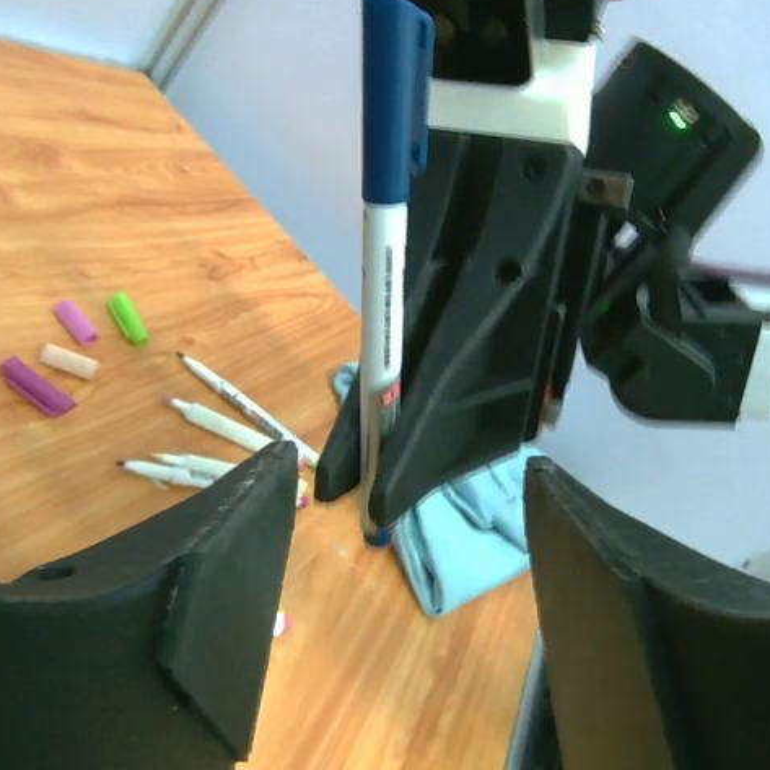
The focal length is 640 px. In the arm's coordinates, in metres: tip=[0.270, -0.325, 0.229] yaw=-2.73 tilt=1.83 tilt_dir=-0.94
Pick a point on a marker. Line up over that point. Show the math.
Marker: pixel (398, 30)
Going straight down, the gripper lands: below the picture
Gap right in the picture ≈ -0.059 m
Gap up in the picture ≈ 0.024 m
Picture right, in the arm's axes = (cos(yaw), sin(yaw)) = (cos(-2.73), sin(-2.73)) = (-0.916, -0.400)
Picture up, in the arm's axes = (-sin(yaw), cos(yaw)) = (0.400, -0.916)
Move = gap right × picture right + gap up × picture up = -0.059 × (-0.916, -0.400) + 0.024 × (0.400, -0.916) = (0.064, 0.002) m
Goal = tip + move = (0.270, -0.325) + (0.064, 0.002) = (0.334, -0.323) m
Length of the move = √(0.064² + 0.002²) = 0.064 m
Already lined up (within 0.02 m)? 0.064 ≥ 0.02, so no
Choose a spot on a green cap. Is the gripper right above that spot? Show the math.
Green cap: pixel (124, 313)
Going straight down, the gripper lands: below the picture
Gap right in the picture ≈ -0.098 m
Gap up in the picture ≈ 0.275 m
Picture right, in the arm's axes = (cos(yaw), sin(yaw)) = (cos(-2.73), sin(-2.73)) = (-0.916, -0.400)
Picture up, in the arm's axes = (-sin(yaw), cos(yaw)) = (0.400, -0.916)
Move = gap right × picture right + gap up × picture up = -0.098 × (-0.916, -0.400) + 0.275 × (0.400, -0.916) = (0.200, -0.213) m
Goal = tip + move = (0.270, -0.325) + (0.200, -0.213) = (0.470, -0.538) m
Length of the move = √(0.200² + (-0.213)²) = 0.292 m
Lined up (within 0.02 m)? 0.292 ≥ 0.02, so no
